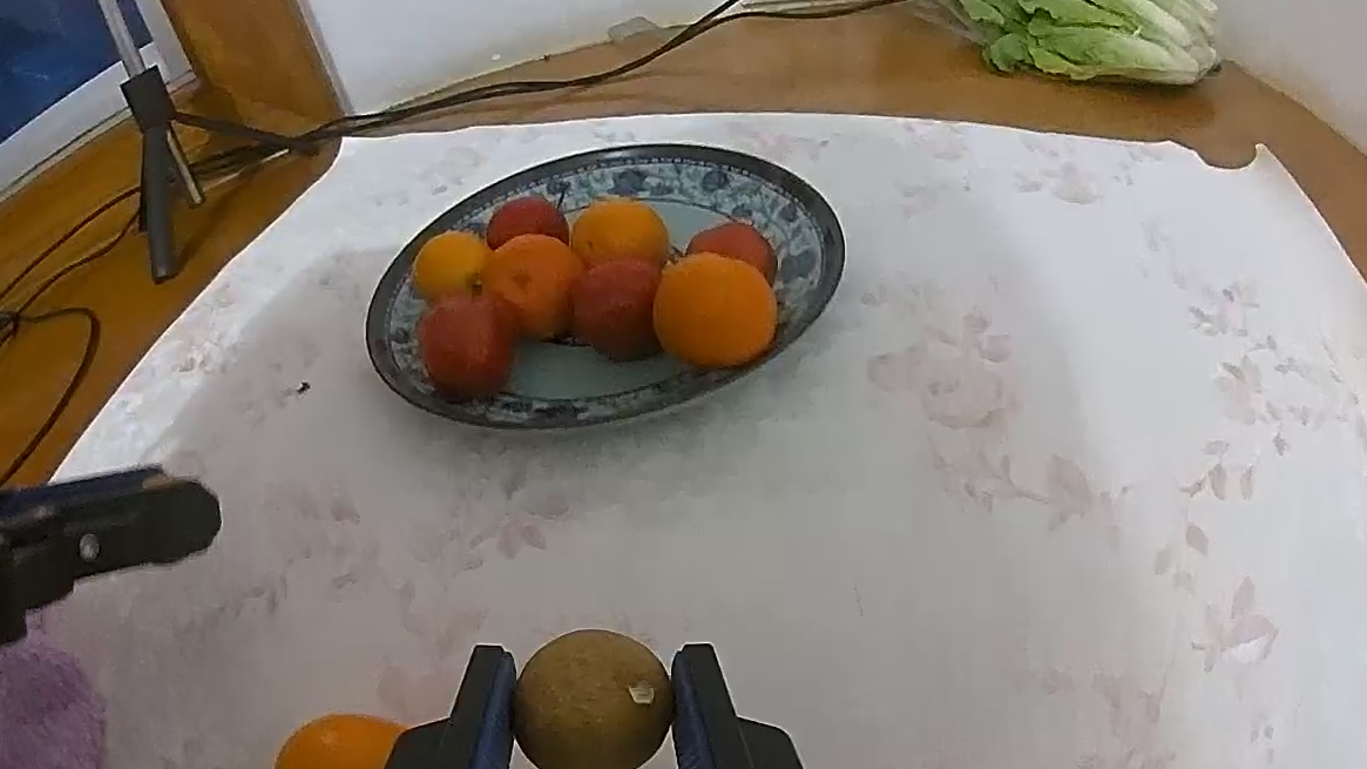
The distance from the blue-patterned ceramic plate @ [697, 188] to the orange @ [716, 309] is 12 centimeters.
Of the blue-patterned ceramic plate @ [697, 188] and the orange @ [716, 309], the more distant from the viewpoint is the blue-patterned ceramic plate.
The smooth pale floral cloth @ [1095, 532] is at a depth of 16 centimeters.
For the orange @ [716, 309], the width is 3 centimeters.
